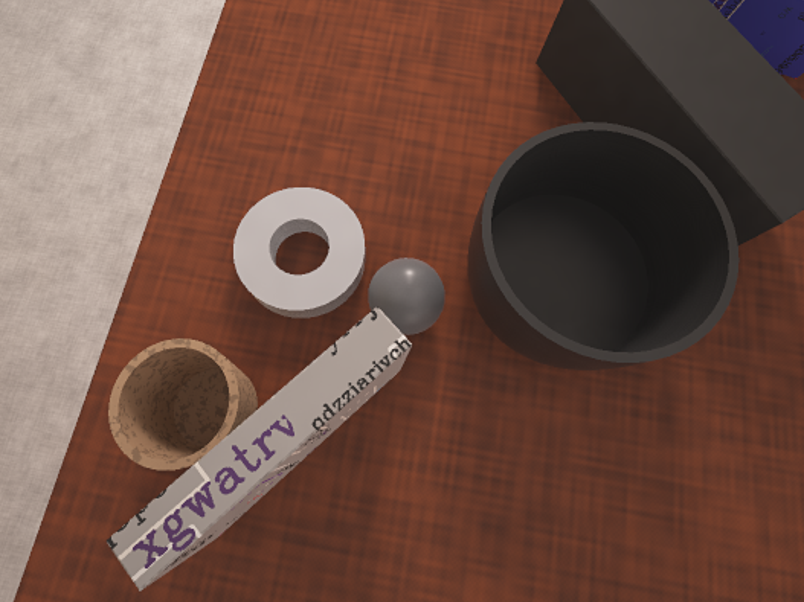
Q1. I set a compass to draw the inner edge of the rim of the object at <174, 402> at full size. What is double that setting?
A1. Approx. 0.05 metres.

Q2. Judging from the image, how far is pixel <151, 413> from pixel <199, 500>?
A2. Approx. 0.08 metres.

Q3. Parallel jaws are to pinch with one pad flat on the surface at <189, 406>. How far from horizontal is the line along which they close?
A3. Approx. 90 degrees.

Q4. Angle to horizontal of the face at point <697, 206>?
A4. Approx. 90 degrees.

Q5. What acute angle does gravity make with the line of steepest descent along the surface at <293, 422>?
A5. Approx. 90 degrees.

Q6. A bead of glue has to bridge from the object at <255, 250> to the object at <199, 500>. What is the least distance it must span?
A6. Approx. 0.03 metres.

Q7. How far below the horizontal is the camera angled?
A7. Approx. 76 degrees.

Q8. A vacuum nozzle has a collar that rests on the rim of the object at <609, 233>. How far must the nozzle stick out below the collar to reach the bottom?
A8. Approx. 0.06 metres.

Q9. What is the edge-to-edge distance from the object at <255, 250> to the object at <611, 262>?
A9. Approx. 0.05 metres.

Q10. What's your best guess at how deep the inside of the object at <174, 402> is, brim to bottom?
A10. Approx. 0.05 metres.

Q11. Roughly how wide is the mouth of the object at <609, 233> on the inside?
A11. Approx. 0.11 metres.

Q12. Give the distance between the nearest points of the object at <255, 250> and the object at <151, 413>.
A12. Approx. 0.03 metres.

